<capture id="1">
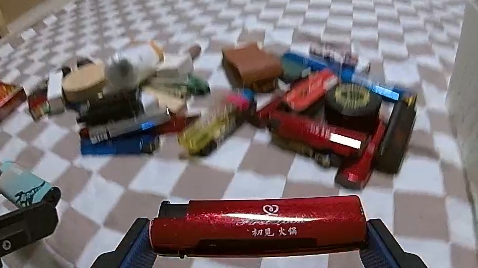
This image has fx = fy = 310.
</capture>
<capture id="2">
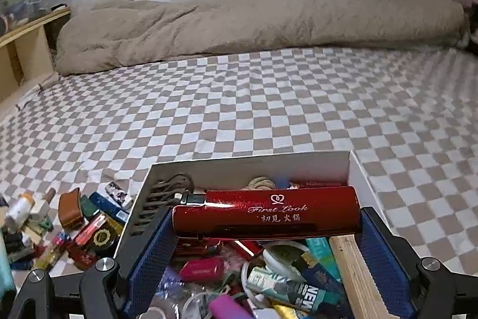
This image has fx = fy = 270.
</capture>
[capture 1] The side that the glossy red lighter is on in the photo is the right.
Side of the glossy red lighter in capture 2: right.
